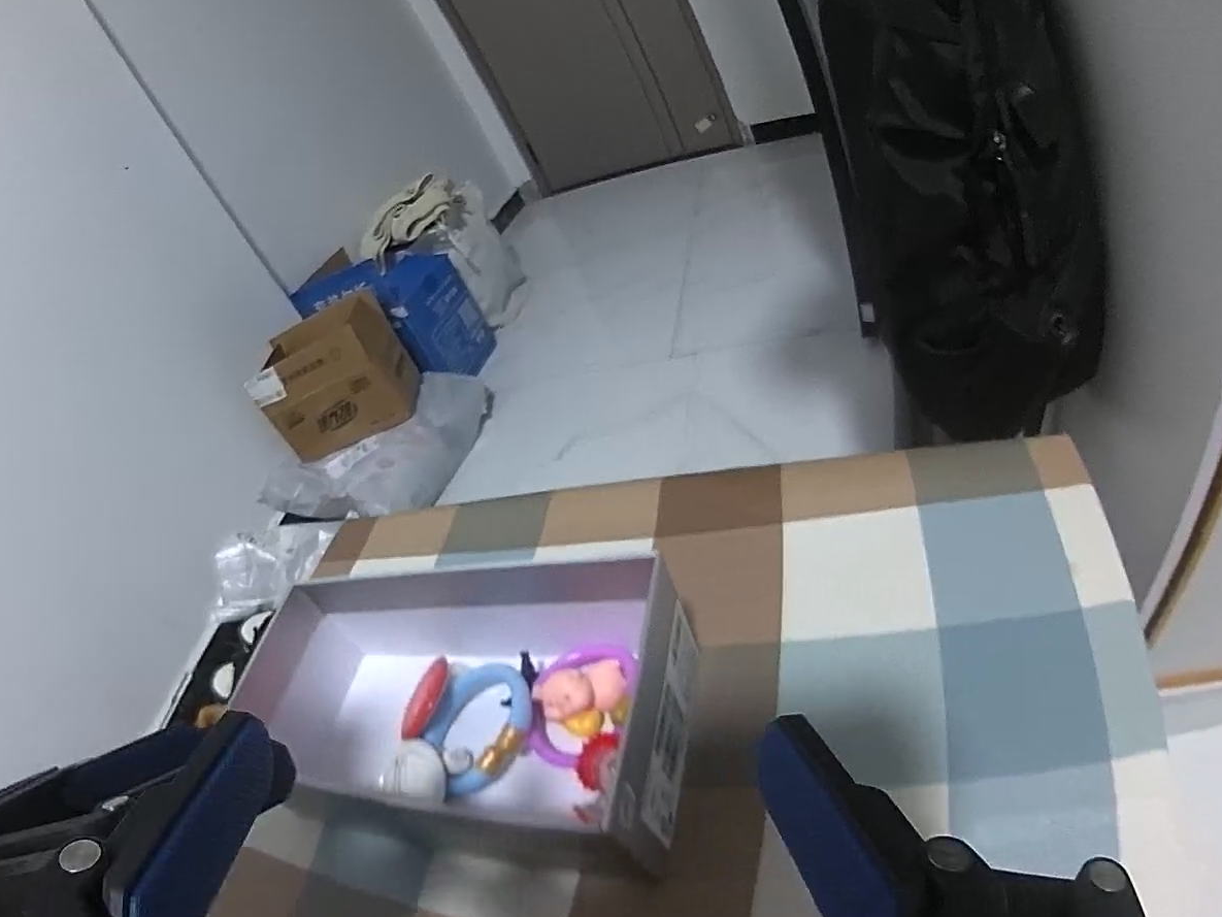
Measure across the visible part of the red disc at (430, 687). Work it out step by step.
Real size ≈ 4.0 cm
Endpoints: (405, 739), (446, 657)
Size in pixels = √((446 − 405)² + (739 − 657)²) = 92 px
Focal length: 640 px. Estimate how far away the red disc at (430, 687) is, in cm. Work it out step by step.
Depth = focal length × real size / size in pixels = 640 × 4.0 / 92 = 27.8 cm
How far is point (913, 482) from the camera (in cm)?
24.4
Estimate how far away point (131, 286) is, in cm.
93.6
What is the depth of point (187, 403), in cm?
105.4
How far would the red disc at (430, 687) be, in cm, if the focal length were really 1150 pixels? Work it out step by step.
Depth = focal length × real size / size in pixels = 1150 × 4.0 / 92 = 50.0 cm
